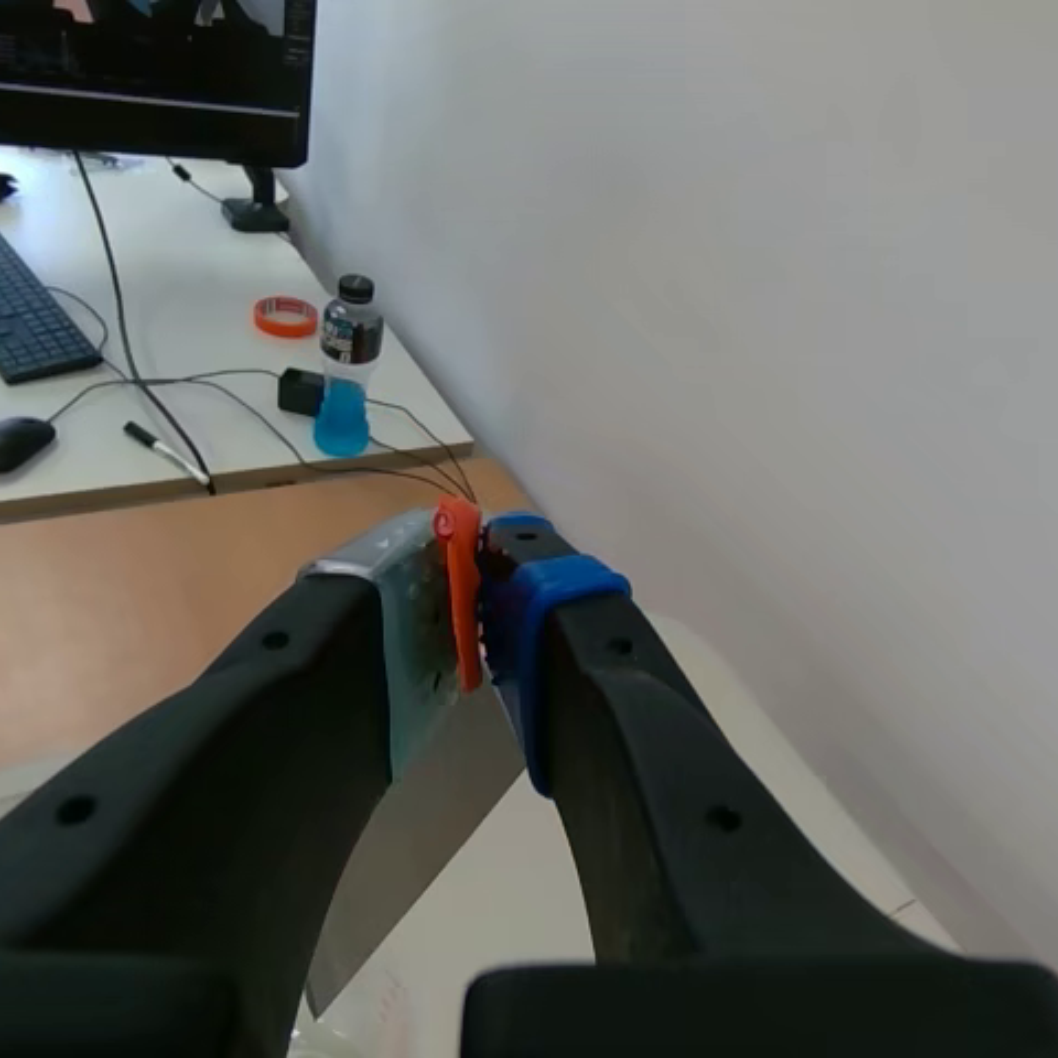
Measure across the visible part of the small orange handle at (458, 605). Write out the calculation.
True span ≈ 2.7 cm
Edges: (457, 499), (459, 682)
Span in pixels = √((459 - 457)² + (682 - 499)²) = 183 px
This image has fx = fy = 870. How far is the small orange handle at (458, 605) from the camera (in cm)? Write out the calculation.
Depth = focal length × true span / span in pixels = 870 × 2.7 / 183 = 12.8 cm
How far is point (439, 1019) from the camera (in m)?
0.416
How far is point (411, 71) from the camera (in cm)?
116.9
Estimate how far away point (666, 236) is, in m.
0.818
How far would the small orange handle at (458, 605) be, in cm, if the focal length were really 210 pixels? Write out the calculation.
Depth = focal length × true span / span in pixels = 210 × 2.7 / 183 = 3.1 cm
